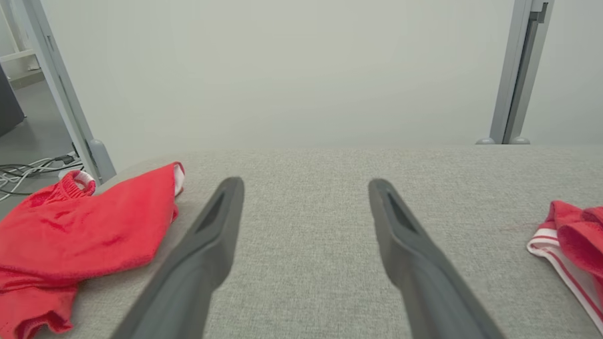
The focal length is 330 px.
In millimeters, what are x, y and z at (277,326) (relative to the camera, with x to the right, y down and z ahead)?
(-15, 101, 209)

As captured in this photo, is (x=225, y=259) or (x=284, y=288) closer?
(x=225, y=259)

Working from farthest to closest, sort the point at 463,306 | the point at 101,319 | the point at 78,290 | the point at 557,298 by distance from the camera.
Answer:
the point at 78,290 → the point at 101,319 → the point at 557,298 → the point at 463,306

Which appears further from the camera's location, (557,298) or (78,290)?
(78,290)

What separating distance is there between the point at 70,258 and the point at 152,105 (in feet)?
2.035

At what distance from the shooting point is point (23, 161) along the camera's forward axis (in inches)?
53.65

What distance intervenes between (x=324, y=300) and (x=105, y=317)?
156mm

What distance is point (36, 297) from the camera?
224 mm

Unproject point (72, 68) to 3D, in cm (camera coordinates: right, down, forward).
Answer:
(-54.5, -24.1, 78.5)

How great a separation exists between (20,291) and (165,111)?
2.040 ft

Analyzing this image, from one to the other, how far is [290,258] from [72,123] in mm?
914

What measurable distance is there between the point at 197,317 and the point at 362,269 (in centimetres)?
18.7

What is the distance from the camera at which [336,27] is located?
62.6cm

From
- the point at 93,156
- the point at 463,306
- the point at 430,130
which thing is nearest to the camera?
the point at 463,306

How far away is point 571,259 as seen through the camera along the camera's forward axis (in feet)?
0.648

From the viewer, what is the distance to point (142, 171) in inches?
17.89

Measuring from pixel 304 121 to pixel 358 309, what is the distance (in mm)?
567

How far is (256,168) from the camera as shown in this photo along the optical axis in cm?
41.3

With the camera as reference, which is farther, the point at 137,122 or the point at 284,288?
the point at 137,122

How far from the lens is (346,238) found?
26.9cm

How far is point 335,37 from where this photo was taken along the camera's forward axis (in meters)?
0.636

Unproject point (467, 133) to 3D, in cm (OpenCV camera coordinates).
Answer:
(35.6, -7.6, 68.2)

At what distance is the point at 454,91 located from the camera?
0.644 m
